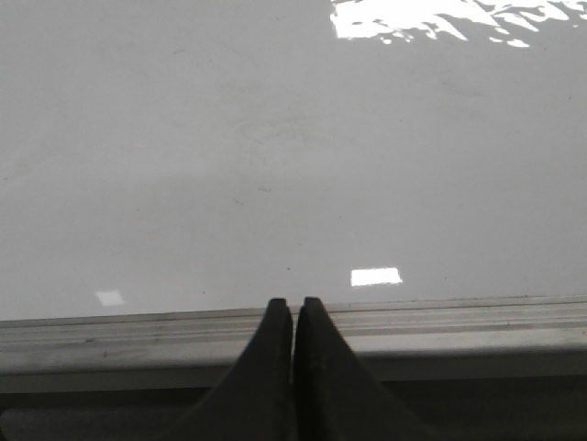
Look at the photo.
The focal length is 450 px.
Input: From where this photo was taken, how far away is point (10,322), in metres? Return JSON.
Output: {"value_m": 0.186}
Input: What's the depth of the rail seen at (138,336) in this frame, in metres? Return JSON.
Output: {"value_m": 0.179}
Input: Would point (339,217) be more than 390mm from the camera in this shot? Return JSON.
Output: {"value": false}
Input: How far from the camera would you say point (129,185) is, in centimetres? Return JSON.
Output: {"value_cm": 18.8}
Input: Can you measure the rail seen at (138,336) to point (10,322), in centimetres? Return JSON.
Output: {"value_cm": 5.5}
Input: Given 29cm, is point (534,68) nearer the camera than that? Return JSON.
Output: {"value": true}
